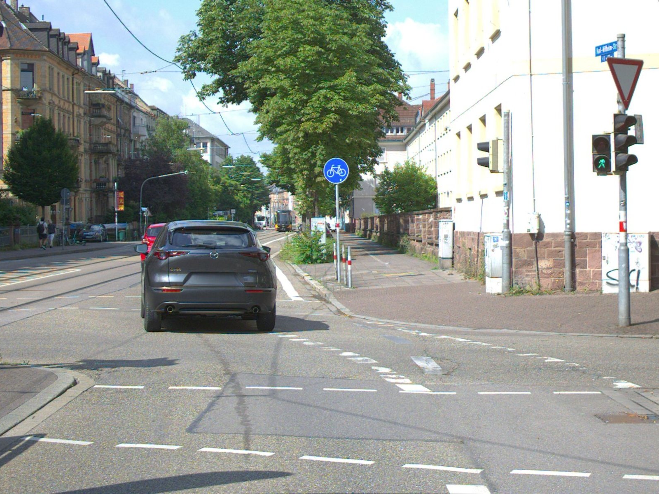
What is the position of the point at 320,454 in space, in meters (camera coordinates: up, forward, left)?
(-1.38, 9.47, 0.06)

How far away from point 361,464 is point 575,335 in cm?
1114

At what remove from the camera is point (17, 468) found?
8744 mm

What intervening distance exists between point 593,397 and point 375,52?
1922 inches

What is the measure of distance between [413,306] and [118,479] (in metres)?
16.9

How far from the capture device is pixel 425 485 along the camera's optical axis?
334 inches

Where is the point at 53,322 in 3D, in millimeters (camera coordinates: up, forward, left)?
(-1101, 20756, 4050)

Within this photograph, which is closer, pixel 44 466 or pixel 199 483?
pixel 199 483

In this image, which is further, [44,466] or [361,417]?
[361,417]

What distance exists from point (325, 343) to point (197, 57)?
152 ft

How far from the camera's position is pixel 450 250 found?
4133 centimetres

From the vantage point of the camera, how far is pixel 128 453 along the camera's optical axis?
9.41 metres

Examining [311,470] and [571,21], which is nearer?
[311,470]

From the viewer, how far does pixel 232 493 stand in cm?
802

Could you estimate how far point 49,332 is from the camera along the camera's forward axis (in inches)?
742

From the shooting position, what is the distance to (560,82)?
24733 millimetres

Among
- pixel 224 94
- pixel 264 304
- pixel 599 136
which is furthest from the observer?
pixel 224 94

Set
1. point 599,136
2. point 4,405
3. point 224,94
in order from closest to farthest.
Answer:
point 4,405
point 599,136
point 224,94

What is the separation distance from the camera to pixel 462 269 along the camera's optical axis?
33694mm

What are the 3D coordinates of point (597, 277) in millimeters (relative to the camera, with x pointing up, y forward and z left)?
(-523, 24560, -4675)

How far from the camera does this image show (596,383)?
44.6 feet

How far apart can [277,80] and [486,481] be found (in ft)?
167

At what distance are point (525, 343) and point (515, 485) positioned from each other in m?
9.41
